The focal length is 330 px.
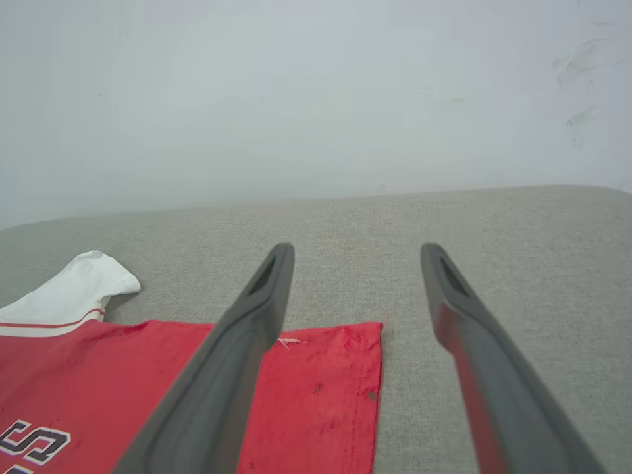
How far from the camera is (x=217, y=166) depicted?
682 millimetres

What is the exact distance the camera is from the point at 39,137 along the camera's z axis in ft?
2.39

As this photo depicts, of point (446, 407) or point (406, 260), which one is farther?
point (406, 260)

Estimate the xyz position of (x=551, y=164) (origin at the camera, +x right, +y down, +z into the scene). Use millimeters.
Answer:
(431, -133, 539)

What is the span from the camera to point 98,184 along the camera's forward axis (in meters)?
0.78

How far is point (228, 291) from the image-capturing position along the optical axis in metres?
0.34

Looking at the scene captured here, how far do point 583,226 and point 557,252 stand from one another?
62 mm

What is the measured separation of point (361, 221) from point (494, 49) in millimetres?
352

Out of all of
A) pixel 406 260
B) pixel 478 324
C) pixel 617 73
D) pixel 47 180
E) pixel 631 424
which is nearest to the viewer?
pixel 478 324

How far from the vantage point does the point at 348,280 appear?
31.1 cm

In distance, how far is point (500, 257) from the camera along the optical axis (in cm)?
29.7

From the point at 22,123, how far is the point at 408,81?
795 mm

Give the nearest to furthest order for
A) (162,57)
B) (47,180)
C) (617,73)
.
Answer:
(617,73)
(162,57)
(47,180)

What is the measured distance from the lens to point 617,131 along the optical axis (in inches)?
18.94

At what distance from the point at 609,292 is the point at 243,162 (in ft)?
2.00

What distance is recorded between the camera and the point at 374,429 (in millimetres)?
203

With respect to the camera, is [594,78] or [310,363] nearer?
[310,363]

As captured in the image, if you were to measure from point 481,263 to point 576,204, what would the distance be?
0.17 meters

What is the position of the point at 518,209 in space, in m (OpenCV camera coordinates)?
(0.240, -0.033, 0.356)

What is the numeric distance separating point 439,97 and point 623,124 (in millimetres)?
318

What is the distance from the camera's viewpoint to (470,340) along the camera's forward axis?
68 mm

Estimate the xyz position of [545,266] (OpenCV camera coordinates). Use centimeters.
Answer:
(21.4, 2.8, 27.6)

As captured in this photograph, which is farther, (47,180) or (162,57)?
(47,180)
